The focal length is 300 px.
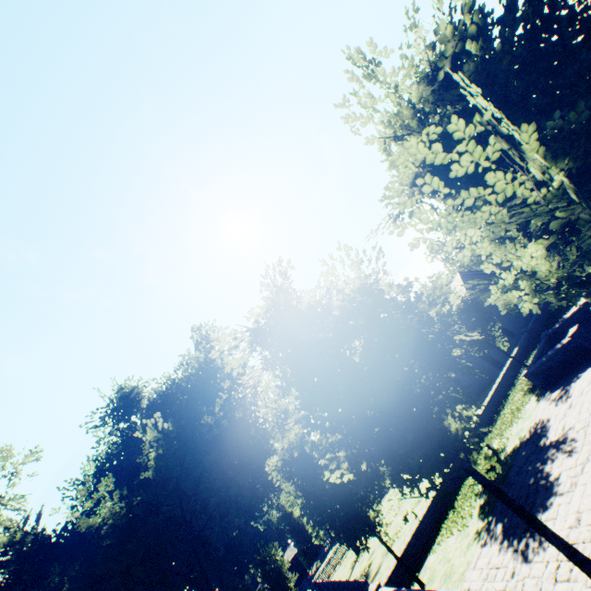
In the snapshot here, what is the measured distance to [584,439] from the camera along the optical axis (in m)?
8.42

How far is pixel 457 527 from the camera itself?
1184 cm

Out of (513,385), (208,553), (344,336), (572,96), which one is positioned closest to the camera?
(572,96)

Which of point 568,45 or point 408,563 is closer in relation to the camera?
point 568,45

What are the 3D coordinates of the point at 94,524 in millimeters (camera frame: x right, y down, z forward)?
(-13806, 15710, 20312)

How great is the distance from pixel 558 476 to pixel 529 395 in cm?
783

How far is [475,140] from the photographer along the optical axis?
3.05m

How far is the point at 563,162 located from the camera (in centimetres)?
181

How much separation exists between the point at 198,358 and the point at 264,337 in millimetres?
38271

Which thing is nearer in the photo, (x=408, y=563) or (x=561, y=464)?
(x=561, y=464)

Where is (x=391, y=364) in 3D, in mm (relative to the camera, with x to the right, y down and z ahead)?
(2018, 1439, 6180)

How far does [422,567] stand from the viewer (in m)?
12.5

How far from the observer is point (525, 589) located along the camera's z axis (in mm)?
6586

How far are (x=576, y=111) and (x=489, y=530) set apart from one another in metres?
12.7

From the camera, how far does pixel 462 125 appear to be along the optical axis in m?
1.74

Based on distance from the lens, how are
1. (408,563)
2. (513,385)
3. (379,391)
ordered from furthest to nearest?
(513,385) > (408,563) > (379,391)

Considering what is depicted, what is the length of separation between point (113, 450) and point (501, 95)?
55174 millimetres

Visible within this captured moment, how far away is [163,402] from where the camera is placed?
1519 inches

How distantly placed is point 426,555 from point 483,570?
219 inches

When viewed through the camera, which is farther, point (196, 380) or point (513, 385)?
point (196, 380)

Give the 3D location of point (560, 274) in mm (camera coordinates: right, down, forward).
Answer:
(1983, -156, 2215)

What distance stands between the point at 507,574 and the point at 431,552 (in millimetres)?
6457

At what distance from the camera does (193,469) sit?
2547 cm
